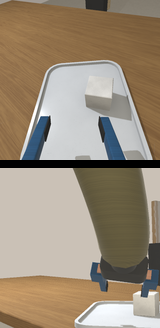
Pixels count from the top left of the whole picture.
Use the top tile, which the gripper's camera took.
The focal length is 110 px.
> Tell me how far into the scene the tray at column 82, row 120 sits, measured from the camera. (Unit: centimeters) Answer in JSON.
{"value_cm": 22.7}
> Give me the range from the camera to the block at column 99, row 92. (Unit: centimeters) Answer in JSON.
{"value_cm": 20.8}
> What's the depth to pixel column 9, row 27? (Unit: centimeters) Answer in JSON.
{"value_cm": 62.3}
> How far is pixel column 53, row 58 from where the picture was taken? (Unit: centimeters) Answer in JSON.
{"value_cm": 38.3}
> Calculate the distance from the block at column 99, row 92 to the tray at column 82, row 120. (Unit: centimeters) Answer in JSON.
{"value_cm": 6.8}
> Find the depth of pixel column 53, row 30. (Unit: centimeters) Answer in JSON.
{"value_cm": 53.0}
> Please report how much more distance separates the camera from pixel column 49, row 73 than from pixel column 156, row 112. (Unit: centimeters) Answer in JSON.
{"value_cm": 10.1}
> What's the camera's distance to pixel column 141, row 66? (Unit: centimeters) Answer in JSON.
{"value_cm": 31.5}
